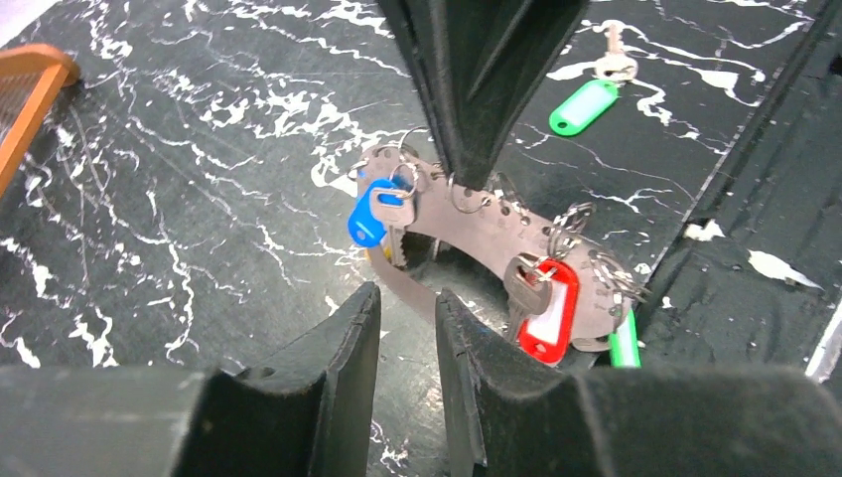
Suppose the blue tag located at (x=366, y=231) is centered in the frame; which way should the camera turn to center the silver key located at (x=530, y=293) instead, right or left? Right.
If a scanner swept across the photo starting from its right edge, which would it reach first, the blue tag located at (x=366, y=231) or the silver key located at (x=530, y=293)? The silver key.
